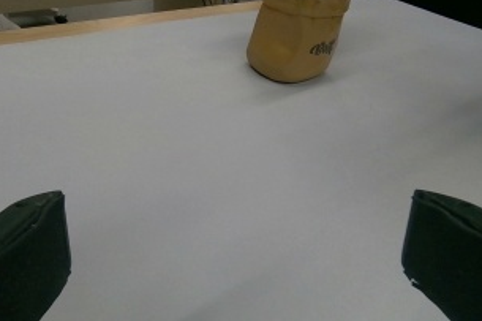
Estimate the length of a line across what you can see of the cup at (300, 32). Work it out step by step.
True size ≈ 7.6 cm
Edge pixels: (256, 19), (336, 44)
Apparent size = √((336 − 256)² + (44 − 19)²) = 84 px
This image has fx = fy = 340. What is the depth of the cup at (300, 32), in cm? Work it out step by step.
Depth = focal length × true size ÷ apparent size = 340 × 7.6 ÷ 84 = 30.8 cm
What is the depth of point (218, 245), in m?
0.180
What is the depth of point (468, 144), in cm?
27.1
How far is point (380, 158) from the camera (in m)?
0.247
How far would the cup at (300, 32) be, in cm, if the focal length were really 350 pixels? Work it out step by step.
Depth = focal length × true size ÷ apparent size = 350 × 7.6 ÷ 84 = 31.7 cm
